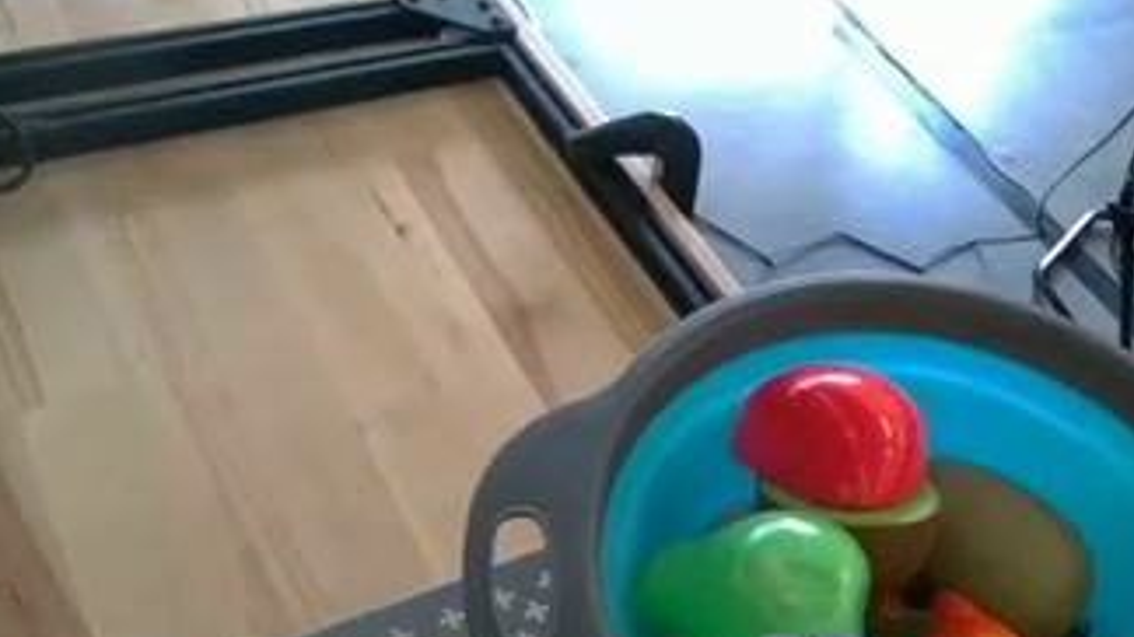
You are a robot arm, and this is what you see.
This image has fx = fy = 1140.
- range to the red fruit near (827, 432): 306 millimetres.
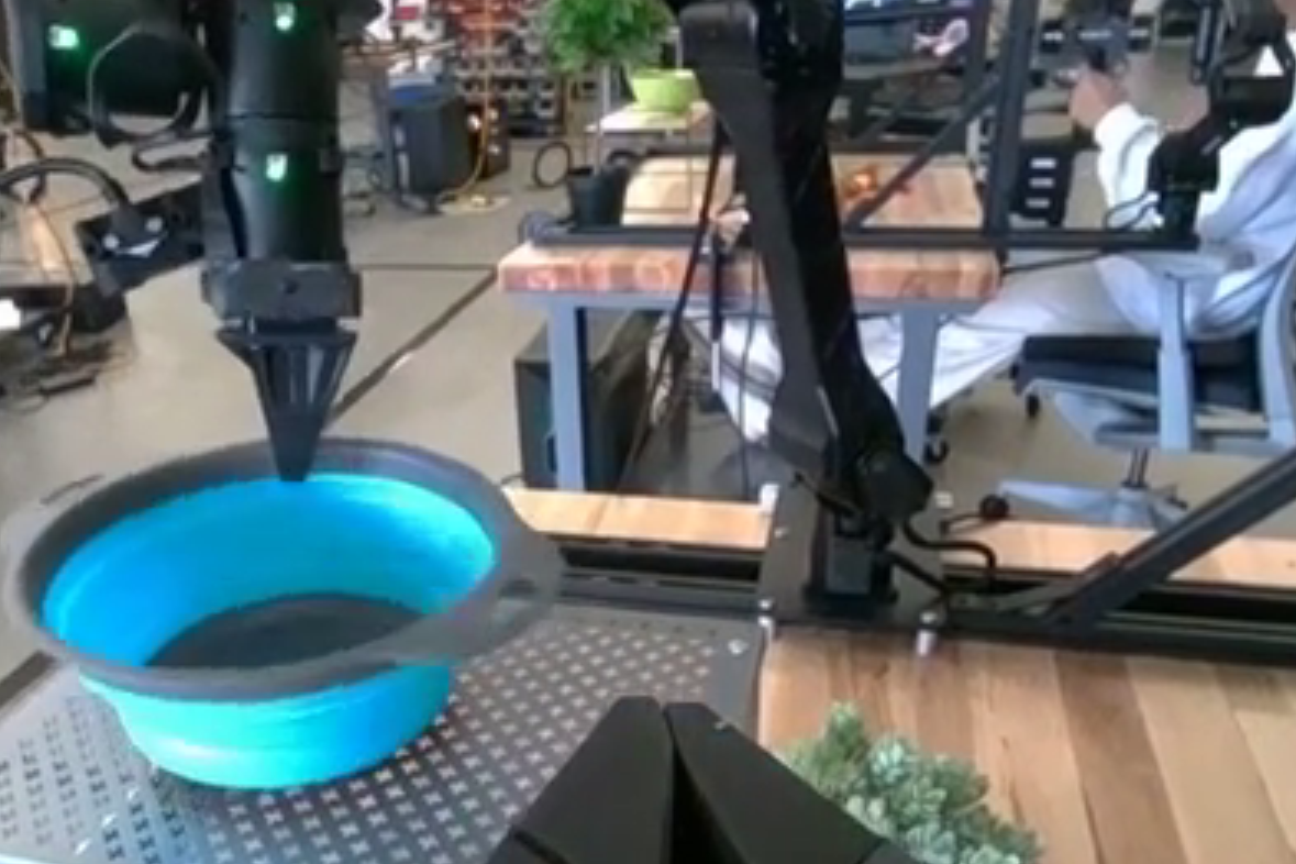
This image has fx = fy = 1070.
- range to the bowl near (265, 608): 504 millimetres.
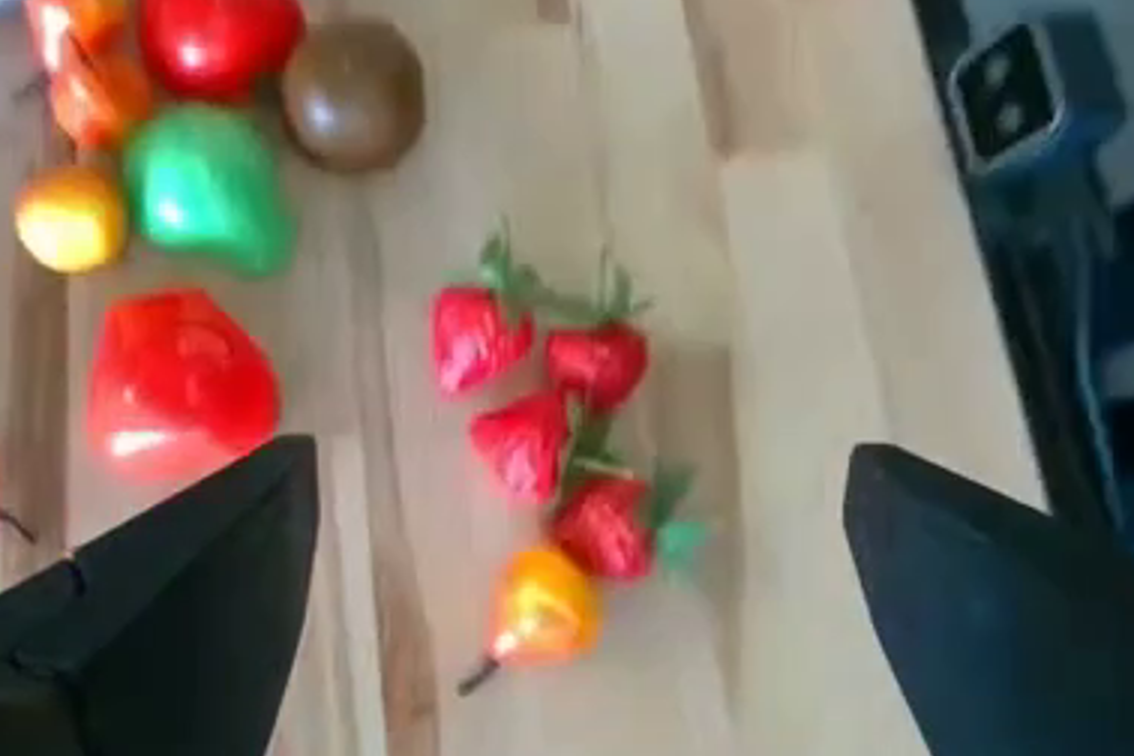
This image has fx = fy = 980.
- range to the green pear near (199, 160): 297 millimetres.
